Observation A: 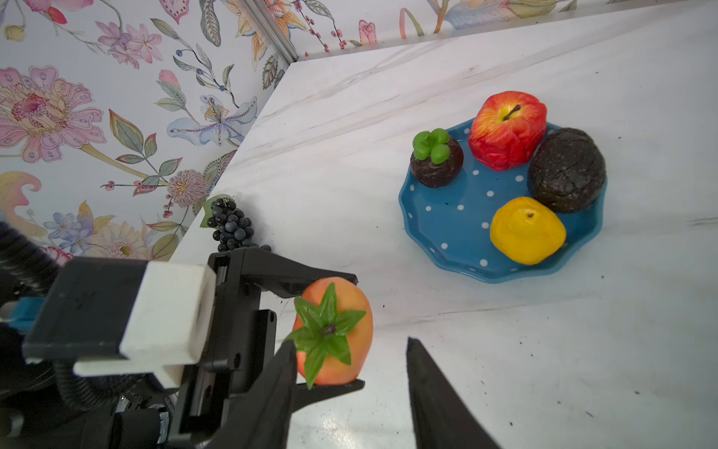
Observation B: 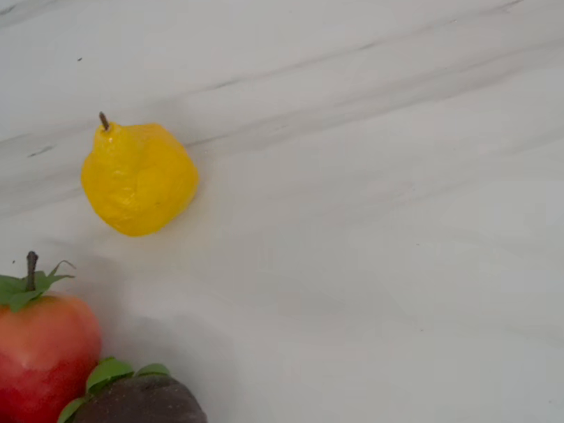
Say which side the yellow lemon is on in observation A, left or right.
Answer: Right
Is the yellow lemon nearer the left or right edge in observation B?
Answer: Left
